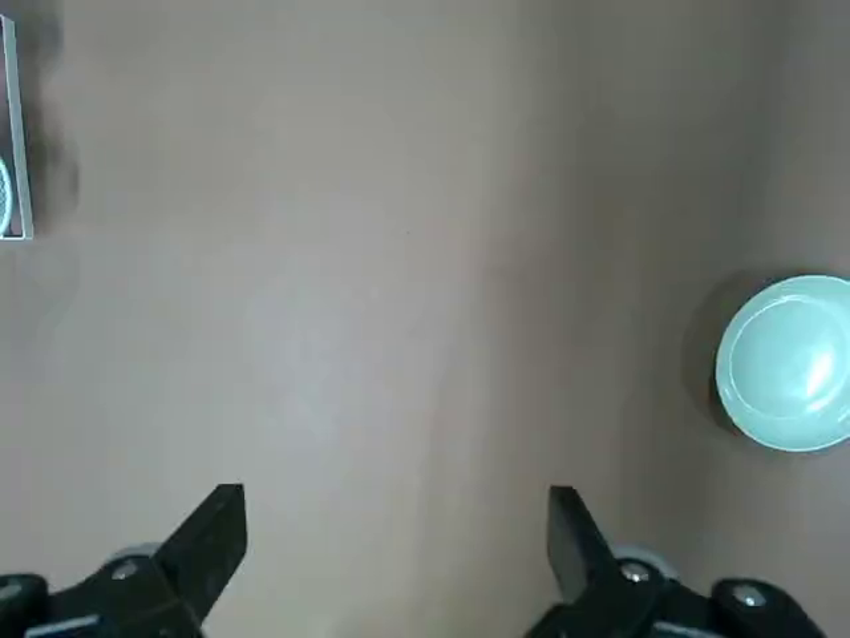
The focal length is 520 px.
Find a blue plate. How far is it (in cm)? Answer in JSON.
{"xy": [784, 355], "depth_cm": 57.8}
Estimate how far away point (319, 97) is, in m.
0.548
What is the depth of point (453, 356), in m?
0.589
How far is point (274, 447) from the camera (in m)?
0.605
